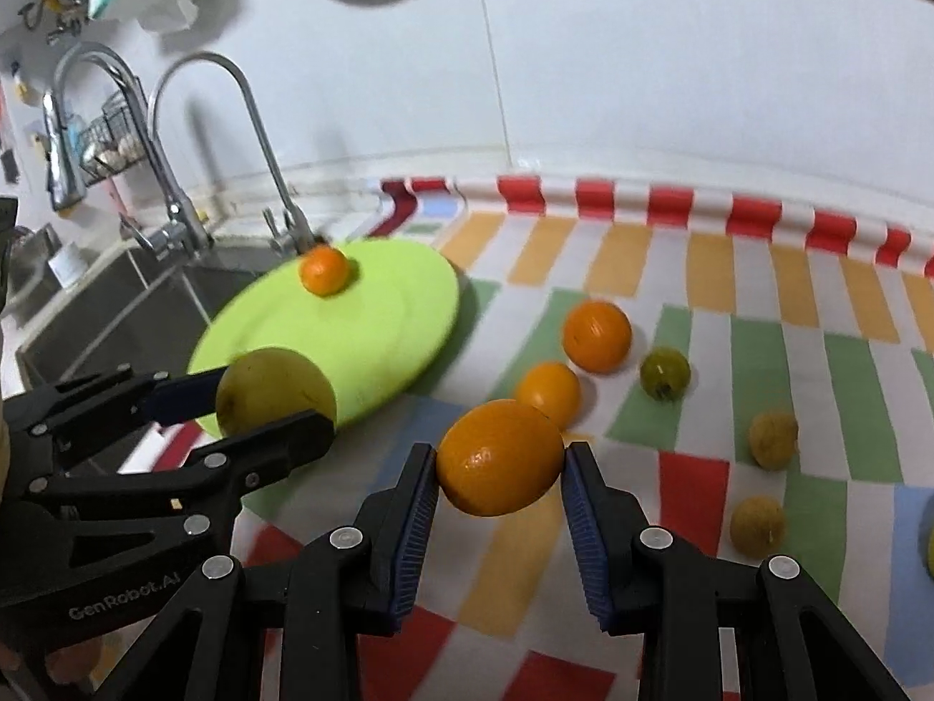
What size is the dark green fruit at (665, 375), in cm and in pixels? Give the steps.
Real size ≈ 2.9 cm
Opposite edges: (665, 346), (665, 402)
Apparent size = 402 - 346 = 56 px
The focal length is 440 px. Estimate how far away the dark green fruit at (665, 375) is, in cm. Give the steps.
Depth = focal length * real size / apparent size = 440 * 2.9 / 56 = 22.8 cm
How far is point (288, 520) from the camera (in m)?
0.201
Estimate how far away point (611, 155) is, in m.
0.360
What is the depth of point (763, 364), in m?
0.232
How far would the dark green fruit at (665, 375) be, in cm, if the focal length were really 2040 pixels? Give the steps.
Depth = focal length * real size / apparent size = 2040 * 2.9 / 56 = 105.6 cm
